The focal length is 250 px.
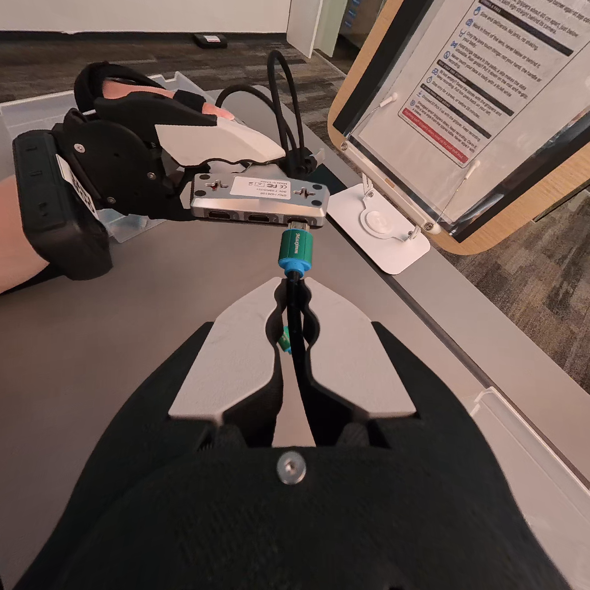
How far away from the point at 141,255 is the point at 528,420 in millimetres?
685

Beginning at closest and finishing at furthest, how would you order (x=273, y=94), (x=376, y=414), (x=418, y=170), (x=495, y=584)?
1. (x=495, y=584)
2. (x=376, y=414)
3. (x=273, y=94)
4. (x=418, y=170)

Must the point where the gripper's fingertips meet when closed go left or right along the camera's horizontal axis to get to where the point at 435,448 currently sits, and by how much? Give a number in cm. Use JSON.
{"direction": "right", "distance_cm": 3.3}

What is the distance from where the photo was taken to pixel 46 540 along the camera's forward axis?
0.23 metres

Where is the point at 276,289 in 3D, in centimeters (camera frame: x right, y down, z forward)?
(-0.9, -0.2, 11.5)

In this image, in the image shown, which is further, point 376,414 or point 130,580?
point 376,414

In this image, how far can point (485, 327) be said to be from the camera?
0.48 m

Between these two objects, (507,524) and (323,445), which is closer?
(507,524)

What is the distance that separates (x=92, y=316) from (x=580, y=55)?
2.048 feet

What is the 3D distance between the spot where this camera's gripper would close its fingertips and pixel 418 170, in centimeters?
33.4

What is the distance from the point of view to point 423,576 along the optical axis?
38mm

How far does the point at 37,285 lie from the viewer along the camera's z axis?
0.34 metres

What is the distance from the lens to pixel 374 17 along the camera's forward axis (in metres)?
2.63

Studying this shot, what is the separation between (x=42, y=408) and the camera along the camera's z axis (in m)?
0.28

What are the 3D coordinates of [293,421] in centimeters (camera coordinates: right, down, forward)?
(-0.3, 16.8, 33.0)

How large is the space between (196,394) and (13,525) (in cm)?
34.6

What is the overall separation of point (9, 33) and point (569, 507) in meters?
3.29

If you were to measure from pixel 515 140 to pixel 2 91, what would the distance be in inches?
98.32

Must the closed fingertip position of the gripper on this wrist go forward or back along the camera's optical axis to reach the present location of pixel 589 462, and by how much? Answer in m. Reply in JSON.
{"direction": "forward", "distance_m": 0.254}

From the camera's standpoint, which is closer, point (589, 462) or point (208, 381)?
point (208, 381)

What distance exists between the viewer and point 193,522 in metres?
0.04

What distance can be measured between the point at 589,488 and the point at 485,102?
1.901 ft

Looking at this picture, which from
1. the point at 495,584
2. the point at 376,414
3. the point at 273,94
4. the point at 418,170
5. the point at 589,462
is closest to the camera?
the point at 495,584

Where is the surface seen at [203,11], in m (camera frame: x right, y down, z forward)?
(-0.813, -2.509, 2.193)

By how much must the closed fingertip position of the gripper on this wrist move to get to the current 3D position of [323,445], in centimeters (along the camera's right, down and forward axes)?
(3.7, 20.0, 17.4)

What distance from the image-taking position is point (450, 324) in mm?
466

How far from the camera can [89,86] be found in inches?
6.76
